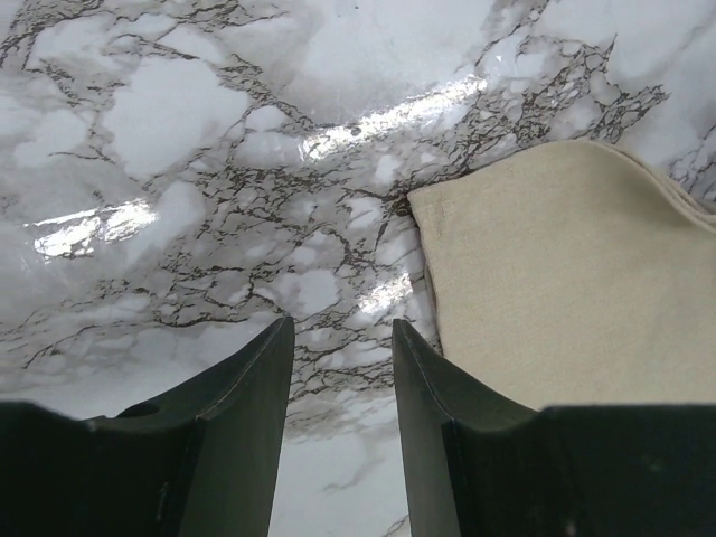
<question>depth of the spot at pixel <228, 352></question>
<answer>roughly 20.1cm</answer>
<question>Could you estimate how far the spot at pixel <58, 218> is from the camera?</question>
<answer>roughly 17.0cm</answer>
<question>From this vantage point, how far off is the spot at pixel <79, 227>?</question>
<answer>roughly 17.3cm</answer>
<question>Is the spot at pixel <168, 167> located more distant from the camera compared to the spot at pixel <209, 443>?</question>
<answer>yes</answer>
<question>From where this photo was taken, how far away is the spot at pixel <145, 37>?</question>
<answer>roughly 17.1cm</answer>
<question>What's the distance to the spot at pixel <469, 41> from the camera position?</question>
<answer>roughly 22.0cm</answer>
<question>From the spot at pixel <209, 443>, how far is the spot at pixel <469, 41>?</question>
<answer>roughly 22.5cm</answer>
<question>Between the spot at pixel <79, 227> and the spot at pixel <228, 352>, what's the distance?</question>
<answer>roughly 8.0cm</answer>
